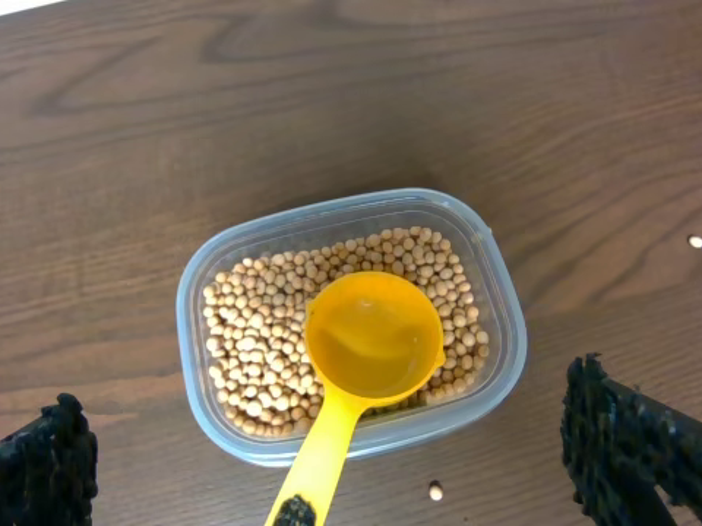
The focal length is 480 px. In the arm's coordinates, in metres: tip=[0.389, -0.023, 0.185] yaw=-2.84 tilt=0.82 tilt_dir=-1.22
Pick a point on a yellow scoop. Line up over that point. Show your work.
Yellow scoop: at (375, 336)
Going straight down, the gripper lands at: (323, 444)
Offset right in the picture ≈ 0.025 m
Offset up in the picture ≈ 0.050 m
Picture right, in the arm's axes = (cos(yaw), sin(yaw)) = (cos(-2.84), sin(-2.84)) = (-0.955, -0.297)
Picture up, in the arm's axes = (-sin(yaw), cos(yaw)) = (0.297, -0.955)
Move = offset right × picture right + offset up × picture up = 0.025 × (-0.955, -0.297) + 0.050 × (0.297, -0.955) = (-0.009, -0.055) m
New position = tip + move = (0.389, -0.023) + (-0.009, -0.055) = (0.380, -0.078) m
Distance to move = √((-0.009)² + (-0.055)²) = 0.056 m
Lined up already (within 0.02 m)? 0.056 ≥ 0.02, so no
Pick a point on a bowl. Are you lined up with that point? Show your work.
Bowl: at (316, 225)
Going straight down, the gripper lands at: (323, 444)
Offset right in the picture ≈ -0.003 m
Offset up in the picture ≈ 0.107 m
Picture right, in the arm's axes = (cos(yaw), sin(yaw)) = (cos(-2.84), sin(-2.84)) = (-0.955, -0.297)
Picture up, in the arm's axes = (-sin(yaw), cos(yaw)) = (0.297, -0.955)
Move = offset right × picture right + offset up × picture up = -0.003 × (-0.955, -0.297) + 0.107 × (0.297, -0.955) = (0.035, -0.101) m
New position = tip + move = (0.389, -0.023) + (0.035, -0.101) = (0.424, -0.124) m
Distance to move = √(0.035² + (-0.101)²) = 0.107 m
Lined up (within 0.02 m)? 0.107 ≥ 0.02, so no
